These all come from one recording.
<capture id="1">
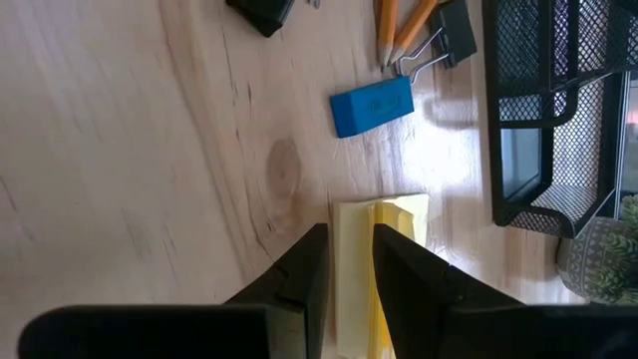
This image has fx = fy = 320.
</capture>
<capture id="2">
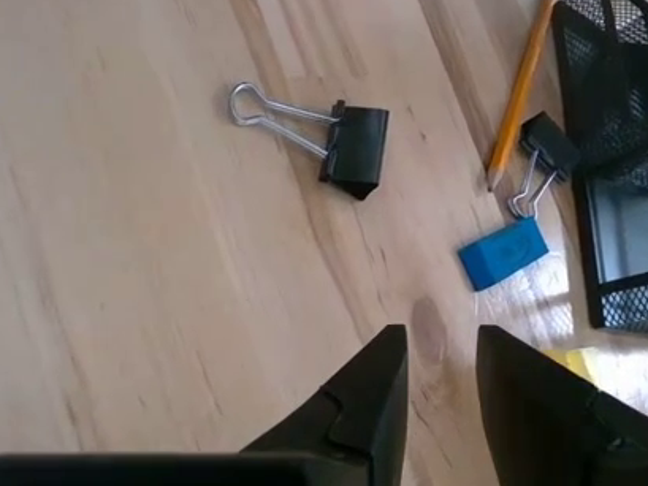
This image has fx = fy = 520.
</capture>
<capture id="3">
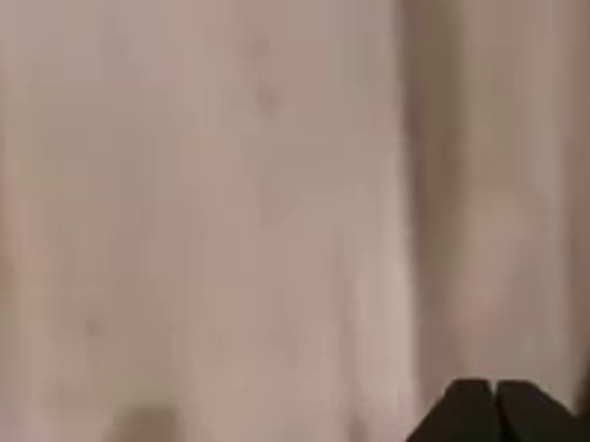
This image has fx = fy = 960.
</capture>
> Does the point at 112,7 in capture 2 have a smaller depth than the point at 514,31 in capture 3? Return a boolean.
true
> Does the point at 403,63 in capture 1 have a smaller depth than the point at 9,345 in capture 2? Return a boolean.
false
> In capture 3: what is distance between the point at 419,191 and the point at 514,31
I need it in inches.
roughly 1.8 inches
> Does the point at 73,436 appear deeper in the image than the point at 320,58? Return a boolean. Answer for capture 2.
false
